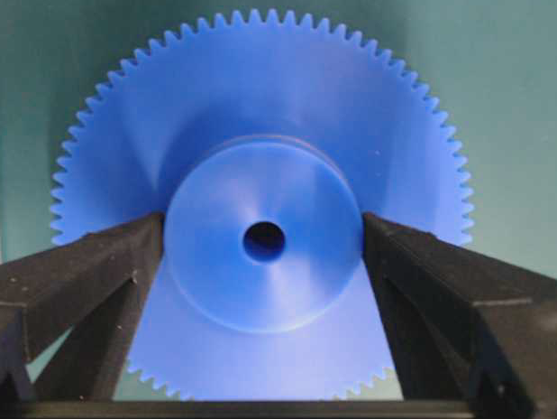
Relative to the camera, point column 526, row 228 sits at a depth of 18.0 centimetres.
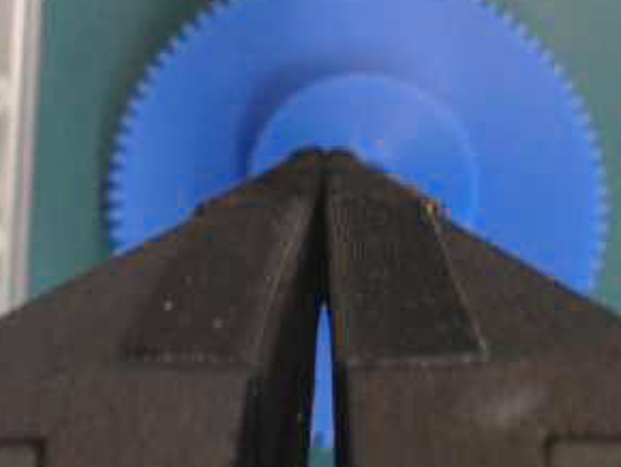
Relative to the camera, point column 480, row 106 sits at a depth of 32.0 centimetres.
